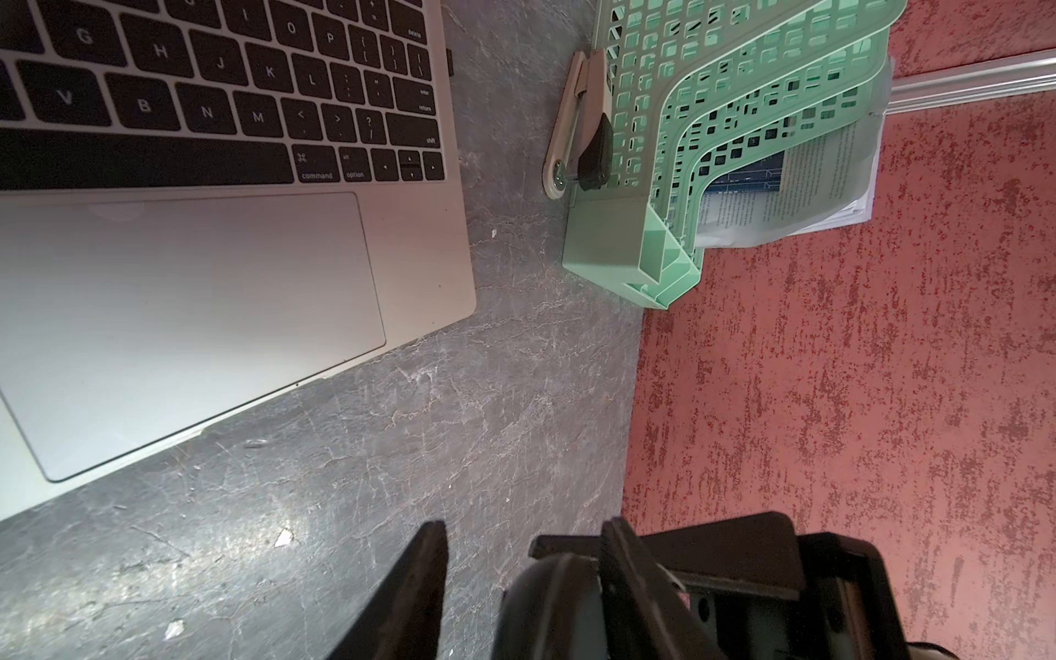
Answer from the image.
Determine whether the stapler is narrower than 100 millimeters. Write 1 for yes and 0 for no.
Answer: 1
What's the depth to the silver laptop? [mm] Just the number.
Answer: 156
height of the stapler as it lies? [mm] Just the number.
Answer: 58
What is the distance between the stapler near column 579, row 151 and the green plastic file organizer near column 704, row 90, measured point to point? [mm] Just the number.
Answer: 192
